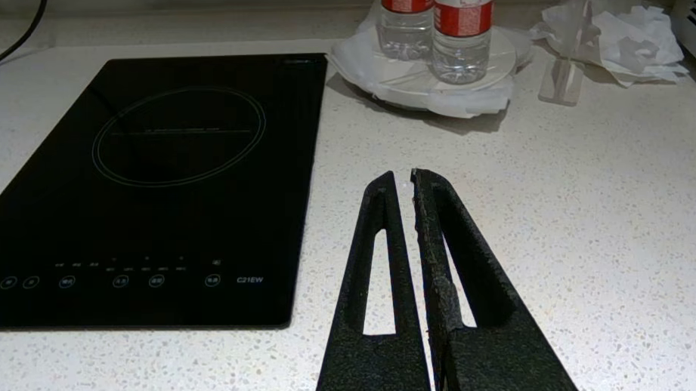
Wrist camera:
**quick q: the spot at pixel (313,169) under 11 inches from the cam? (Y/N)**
N

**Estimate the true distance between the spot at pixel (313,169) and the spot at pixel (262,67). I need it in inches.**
About 8.7 inches apart.

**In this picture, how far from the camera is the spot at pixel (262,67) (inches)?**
Roughly 25.8 inches from the viewpoint.

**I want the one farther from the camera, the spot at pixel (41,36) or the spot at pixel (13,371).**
The spot at pixel (41,36), it's more distant.

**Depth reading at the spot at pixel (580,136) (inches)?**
Roughly 20.6 inches from the viewpoint.

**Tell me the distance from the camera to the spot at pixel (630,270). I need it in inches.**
Looks like 15.4 inches.

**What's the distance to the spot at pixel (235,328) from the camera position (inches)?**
The spot at pixel (235,328) sits about 14.8 inches away.

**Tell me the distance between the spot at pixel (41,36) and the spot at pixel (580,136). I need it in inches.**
Best guess: 29.8 inches.

